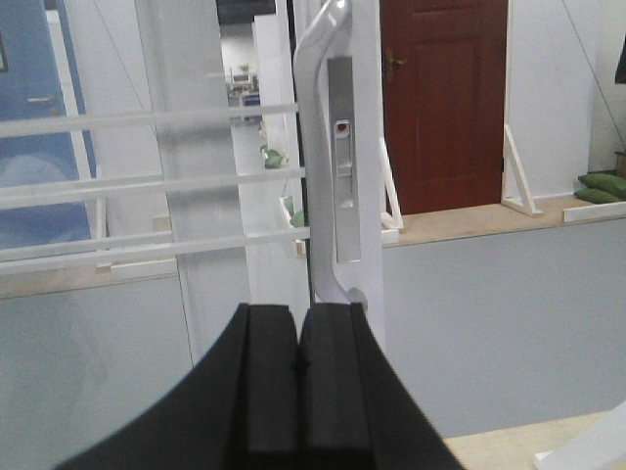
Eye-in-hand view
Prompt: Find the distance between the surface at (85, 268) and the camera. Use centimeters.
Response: About 55cm.

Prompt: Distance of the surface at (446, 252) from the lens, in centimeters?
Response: Its depth is about 267cm.

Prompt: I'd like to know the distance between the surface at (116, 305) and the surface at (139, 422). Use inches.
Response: I'd say 20in.

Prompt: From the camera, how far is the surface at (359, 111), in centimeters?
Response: Roughly 49cm from the viewpoint.

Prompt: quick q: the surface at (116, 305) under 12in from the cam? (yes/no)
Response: No.

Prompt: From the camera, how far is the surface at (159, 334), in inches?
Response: 22in.

